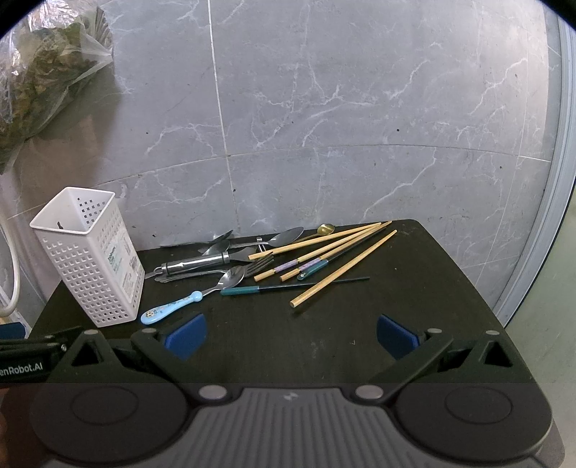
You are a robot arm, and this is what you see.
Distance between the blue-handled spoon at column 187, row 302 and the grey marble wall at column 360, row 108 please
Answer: 349 mm
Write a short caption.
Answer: Chopsticks and cutlery scattered beside a white basket on a dark table.
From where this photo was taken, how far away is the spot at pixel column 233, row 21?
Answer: 245 mm
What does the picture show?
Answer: Black gripper fingers with blue parts reach over a dark table where chopsticks, spoons, forks and other utensils lie near a white perforated basket, against a grey marble-look wall.
